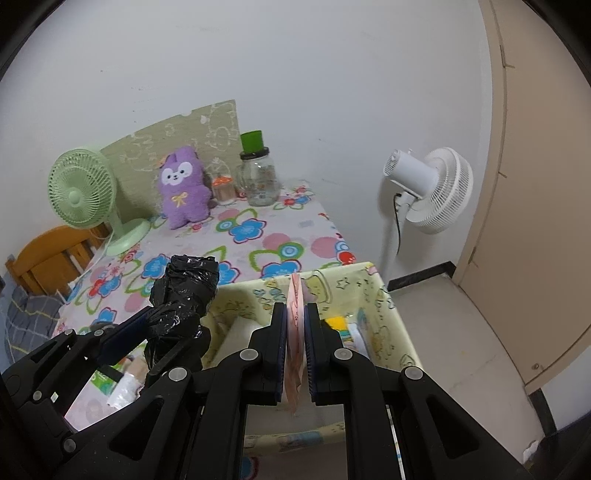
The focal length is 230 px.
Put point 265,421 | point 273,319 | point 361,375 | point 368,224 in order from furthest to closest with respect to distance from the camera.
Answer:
1. point 368,224
2. point 265,421
3. point 273,319
4. point 361,375

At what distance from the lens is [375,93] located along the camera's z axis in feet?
1.800

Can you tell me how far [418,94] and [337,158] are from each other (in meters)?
0.400

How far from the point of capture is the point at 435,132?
64.8cm

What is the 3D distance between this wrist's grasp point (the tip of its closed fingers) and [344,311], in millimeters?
142

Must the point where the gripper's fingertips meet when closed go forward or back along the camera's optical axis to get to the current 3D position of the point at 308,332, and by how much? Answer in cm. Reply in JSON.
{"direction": "back", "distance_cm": 3.3}

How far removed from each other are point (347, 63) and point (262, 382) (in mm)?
750

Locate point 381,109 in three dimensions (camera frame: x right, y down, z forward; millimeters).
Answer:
(281, -461, 585)

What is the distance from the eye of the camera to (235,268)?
39.4 cm

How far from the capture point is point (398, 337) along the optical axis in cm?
16.2

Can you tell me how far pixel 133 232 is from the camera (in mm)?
536

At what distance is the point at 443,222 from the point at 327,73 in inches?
21.22

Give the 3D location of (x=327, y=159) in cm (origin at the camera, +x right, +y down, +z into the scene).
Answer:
(10.5, -29.5, 66.9)

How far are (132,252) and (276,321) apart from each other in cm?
57.7

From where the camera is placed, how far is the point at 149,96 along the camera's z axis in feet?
1.410

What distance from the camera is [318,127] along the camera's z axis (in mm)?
603

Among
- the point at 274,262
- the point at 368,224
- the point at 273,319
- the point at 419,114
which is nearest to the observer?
the point at 273,319

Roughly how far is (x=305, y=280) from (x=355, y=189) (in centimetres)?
61.7

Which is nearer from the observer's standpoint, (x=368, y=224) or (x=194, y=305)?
(x=194, y=305)

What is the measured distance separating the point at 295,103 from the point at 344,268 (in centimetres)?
54.8

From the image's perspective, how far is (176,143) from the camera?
543mm

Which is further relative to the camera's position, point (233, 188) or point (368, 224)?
point (368, 224)

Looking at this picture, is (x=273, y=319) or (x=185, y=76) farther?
(x=185, y=76)

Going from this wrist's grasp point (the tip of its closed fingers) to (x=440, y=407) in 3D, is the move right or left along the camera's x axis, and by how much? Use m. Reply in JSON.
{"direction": "right", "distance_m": 0.044}

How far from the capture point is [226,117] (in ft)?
1.752

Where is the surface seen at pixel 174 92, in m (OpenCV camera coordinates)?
(-0.331, -0.446, 0.447)

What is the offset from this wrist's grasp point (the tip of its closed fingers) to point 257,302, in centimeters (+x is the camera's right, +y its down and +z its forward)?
(-3.9, 1.5, 10.4)
